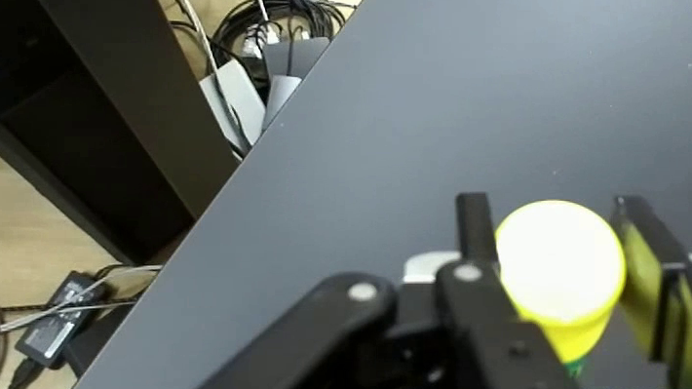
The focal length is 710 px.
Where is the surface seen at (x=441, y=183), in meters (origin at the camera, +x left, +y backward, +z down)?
(-0.050, -0.369, -0.006)

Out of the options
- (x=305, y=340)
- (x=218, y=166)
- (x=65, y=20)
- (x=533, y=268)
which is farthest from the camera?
(x=218, y=166)

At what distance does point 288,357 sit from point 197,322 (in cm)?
25.5

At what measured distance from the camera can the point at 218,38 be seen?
1329 millimetres

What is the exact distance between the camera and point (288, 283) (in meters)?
0.354

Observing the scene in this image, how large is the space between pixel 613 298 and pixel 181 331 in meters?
0.246

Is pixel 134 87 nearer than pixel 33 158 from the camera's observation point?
Yes

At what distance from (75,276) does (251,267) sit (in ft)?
2.937

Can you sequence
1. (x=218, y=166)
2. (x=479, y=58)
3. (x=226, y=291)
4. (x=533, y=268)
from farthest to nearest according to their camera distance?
1. (x=218, y=166)
2. (x=479, y=58)
3. (x=226, y=291)
4. (x=533, y=268)

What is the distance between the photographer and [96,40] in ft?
2.064

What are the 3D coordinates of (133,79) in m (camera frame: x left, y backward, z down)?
(0.197, -0.691, -0.108)

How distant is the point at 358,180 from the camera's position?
1.227ft

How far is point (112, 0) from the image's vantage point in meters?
0.605

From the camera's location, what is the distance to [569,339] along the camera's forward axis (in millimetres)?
146

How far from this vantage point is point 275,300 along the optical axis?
35.1cm

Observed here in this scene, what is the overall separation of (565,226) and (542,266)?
1.3 cm

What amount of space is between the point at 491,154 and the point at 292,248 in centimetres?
11.5

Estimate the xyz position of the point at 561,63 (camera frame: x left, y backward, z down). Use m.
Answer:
(-0.123, -0.395, -0.075)

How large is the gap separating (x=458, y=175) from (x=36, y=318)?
945 millimetres

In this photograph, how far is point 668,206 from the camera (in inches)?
13.94

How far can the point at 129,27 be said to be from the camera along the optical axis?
64.1 cm

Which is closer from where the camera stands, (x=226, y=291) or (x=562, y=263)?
(x=562, y=263)

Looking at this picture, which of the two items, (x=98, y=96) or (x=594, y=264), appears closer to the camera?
(x=594, y=264)
